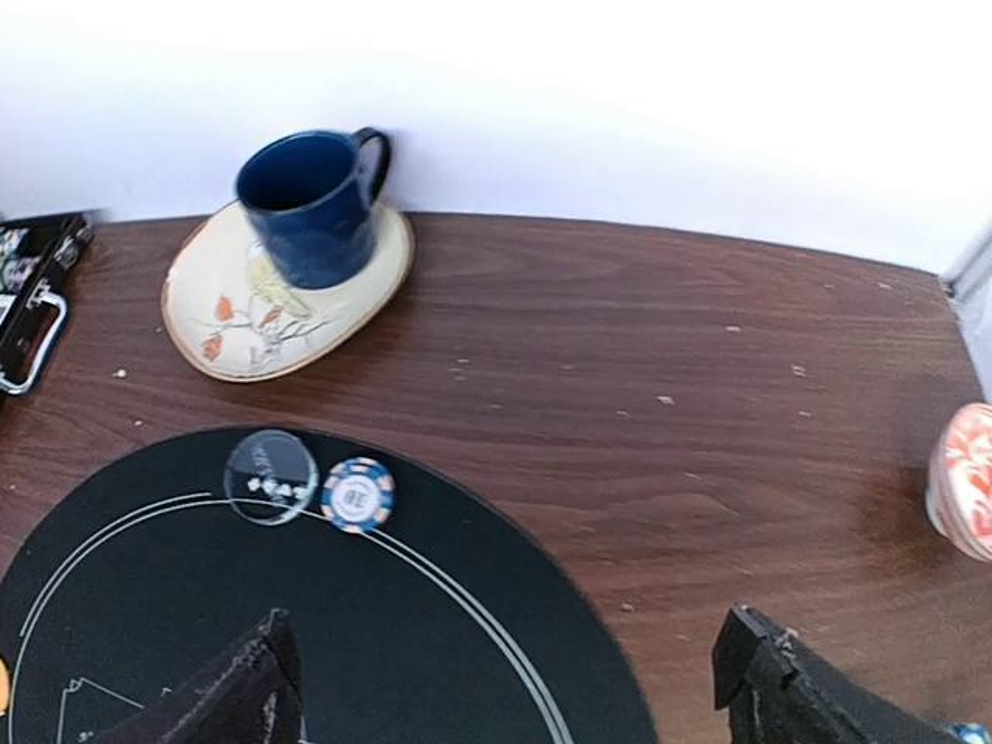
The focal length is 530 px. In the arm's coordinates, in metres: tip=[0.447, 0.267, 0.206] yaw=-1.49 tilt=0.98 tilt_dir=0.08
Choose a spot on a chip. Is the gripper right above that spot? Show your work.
Chip: at (357, 502)
Going straight down, the gripper lands at: (514, 661)
Gap right in the image ≈ -0.087 m
Gap up in the image ≈ 0.085 m
Image right, in the arm's axes = (cos(yaw), sin(yaw)) = (cos(-1.49), sin(-1.49)) = (0.081, -0.997)
Image up, in the arm's axes = (-sin(yaw), cos(yaw)) = (0.997, 0.081)
Move = gap right × image right + gap up × image up = -0.087 × (0.081, -0.997) + 0.085 × (0.997, 0.081) = (0.078, 0.094) m
New position = tip + move = (0.447, 0.267) + (0.078, 0.094) = (0.525, 0.361) m
Distance to move = √(0.078² + 0.094²) = 0.122 m
Lined up (within 0.02 m)? 0.122 ≥ 0.02, so no
